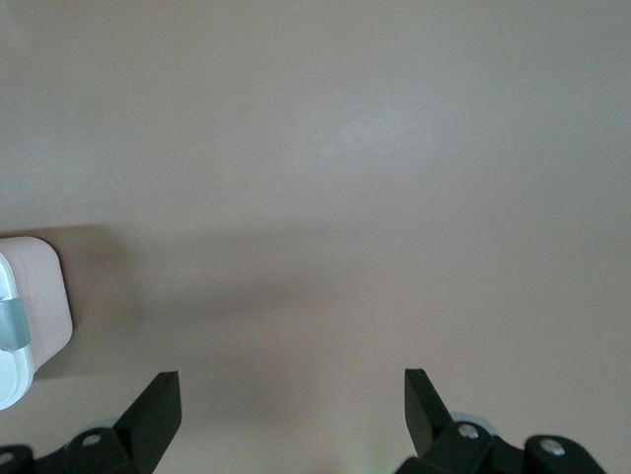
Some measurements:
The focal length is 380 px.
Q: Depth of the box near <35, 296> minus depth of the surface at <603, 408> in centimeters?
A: approximately -13.1 centimetres
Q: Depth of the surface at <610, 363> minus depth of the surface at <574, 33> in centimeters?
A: approximately 8.9 centimetres
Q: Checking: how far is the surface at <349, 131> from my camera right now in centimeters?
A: approximately 58.5 centimetres
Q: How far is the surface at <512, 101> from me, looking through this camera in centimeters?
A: approximately 57.5 centimetres
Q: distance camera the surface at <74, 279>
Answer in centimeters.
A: approximately 62.6 centimetres
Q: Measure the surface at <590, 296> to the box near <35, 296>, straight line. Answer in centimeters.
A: approximately 85.4 centimetres
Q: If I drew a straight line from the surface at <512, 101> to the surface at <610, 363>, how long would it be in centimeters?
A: approximately 47.6 centimetres
